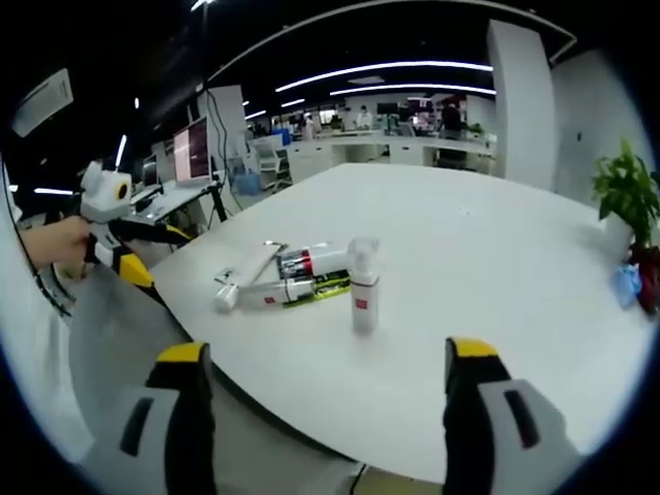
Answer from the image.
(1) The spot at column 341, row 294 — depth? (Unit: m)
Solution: ~0.327 m
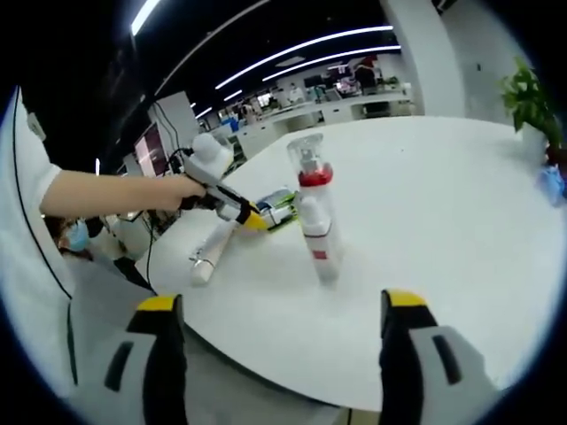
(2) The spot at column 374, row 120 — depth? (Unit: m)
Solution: ~0.849 m
